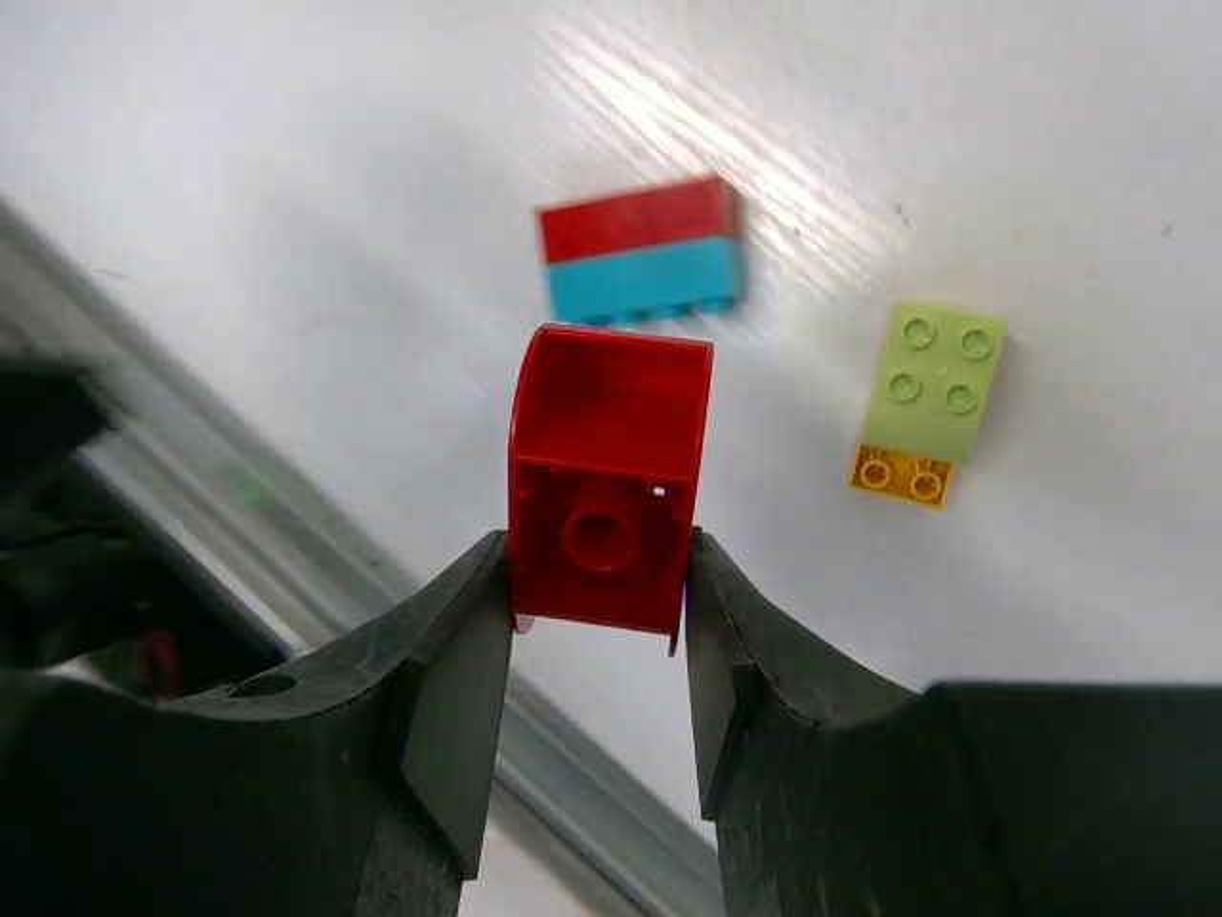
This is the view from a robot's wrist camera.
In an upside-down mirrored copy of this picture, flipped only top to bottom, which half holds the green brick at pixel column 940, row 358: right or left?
Right.

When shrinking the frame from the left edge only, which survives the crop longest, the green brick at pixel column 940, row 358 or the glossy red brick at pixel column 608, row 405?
The green brick.

